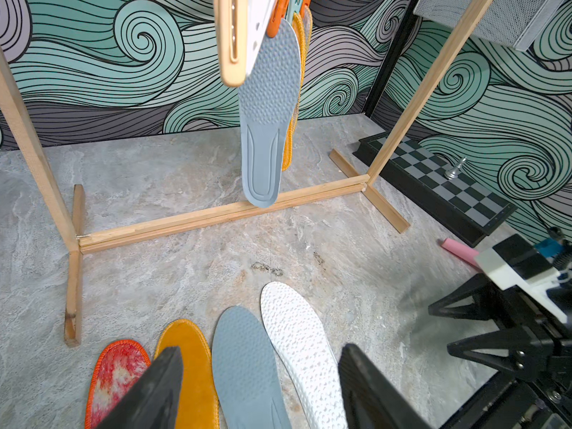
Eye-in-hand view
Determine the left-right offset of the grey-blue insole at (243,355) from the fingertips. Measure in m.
To be in line with the grey-blue insole at (243,355), the fingertips should slide 0.021 m left.
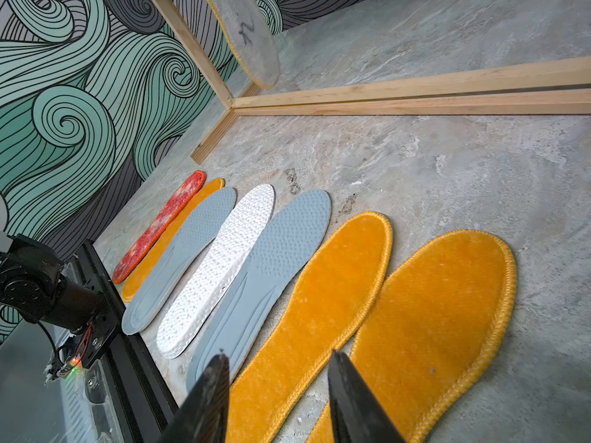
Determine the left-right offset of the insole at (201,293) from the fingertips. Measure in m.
To be in line with the insole at (201,293), the fingertips should slide 0.091 m left.
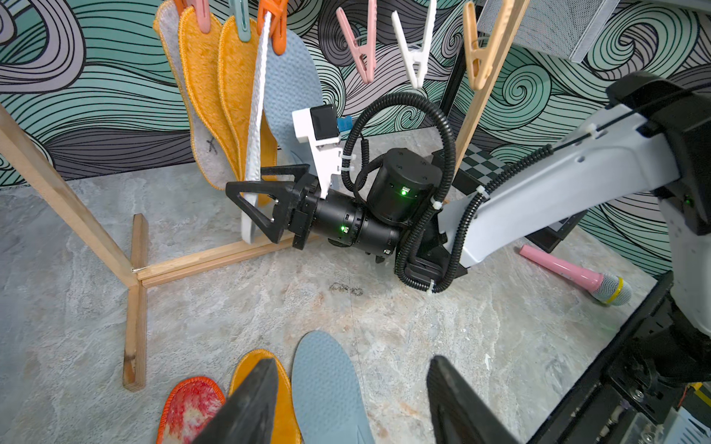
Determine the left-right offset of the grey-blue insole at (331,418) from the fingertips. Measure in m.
To be in line with the grey-blue insole at (331,418), the fingertips should slide 0.022 m left.
